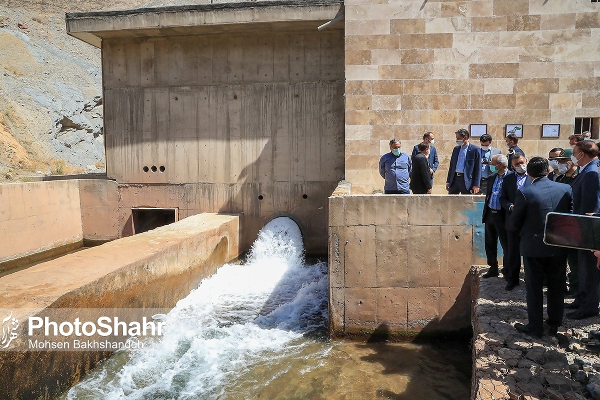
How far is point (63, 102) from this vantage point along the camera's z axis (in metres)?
22.9

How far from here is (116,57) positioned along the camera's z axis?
36.2ft

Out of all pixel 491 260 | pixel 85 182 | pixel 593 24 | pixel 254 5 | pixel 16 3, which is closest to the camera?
pixel 491 260

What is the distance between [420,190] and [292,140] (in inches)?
173

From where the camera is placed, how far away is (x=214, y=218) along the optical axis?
9828mm

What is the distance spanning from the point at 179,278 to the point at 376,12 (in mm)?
6425

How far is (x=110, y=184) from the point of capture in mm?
11305

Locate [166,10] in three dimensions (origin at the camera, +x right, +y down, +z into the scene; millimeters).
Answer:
(-3157, -4484, 9922)

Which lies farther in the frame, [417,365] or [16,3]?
[16,3]

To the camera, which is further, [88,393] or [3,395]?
[88,393]

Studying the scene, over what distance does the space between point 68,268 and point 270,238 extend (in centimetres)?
525

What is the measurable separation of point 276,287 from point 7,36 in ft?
81.4

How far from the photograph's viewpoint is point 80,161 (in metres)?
22.3

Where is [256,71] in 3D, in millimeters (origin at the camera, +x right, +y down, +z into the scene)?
(-1086, -3221, 10516)

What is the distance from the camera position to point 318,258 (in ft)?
34.0

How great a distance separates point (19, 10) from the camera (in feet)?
91.5

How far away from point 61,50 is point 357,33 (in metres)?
25.3

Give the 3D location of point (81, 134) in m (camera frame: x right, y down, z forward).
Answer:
(-11.99, -3.60, 22.95)

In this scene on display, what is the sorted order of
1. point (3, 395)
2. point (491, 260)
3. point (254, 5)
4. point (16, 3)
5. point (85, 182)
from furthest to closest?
point (16, 3), point (85, 182), point (254, 5), point (491, 260), point (3, 395)

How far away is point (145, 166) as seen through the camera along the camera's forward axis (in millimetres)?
11109

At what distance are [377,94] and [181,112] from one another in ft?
17.0

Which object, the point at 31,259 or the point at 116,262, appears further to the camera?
the point at 31,259

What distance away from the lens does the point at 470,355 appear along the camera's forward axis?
549 centimetres
